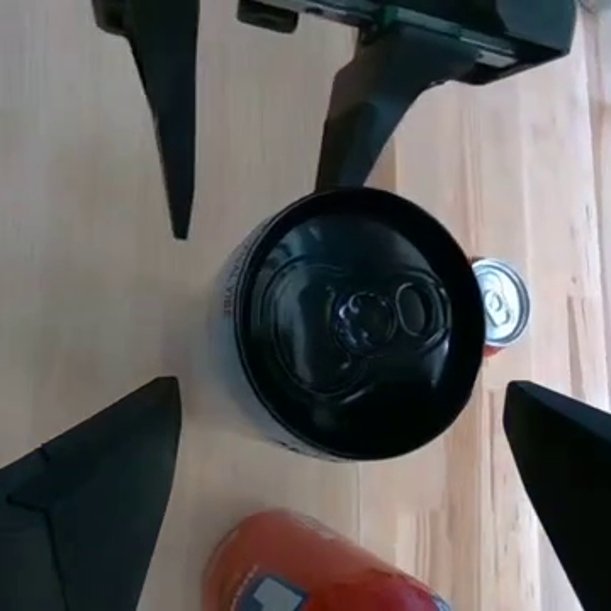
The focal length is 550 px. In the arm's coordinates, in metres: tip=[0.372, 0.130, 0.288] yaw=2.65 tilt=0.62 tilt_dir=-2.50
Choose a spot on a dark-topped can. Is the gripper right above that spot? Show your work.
Dark-topped can: at (350, 340)
Where the gripper would land: (356, 399)
Error right in the picture ≈ -0.001 m
Error up in the picture ≈ 0.013 m
Picture right, in the arm's axes = (cos(yaw), sin(yaw)) = (cos(2.65), sin(2.65)) = (-0.882, 0.472)
Picture up, in the arm's axes = (-sin(yaw), cos(yaw)) = (-0.472, -0.882)
Move = error right × picture right + error up × picture up = -0.001 × (-0.882, 0.472) + 0.013 × (-0.472, -0.882) = (-0.005, -0.012) m
Goal = tip + move = (0.372, 0.130) + (-0.005, -0.012) = (0.367, 0.118) m
Distance to move = √((-0.005)² + (-0.012)²) = 0.013 m
Lined up (within 0.02 m)? 0.013 < 0.02, so yes
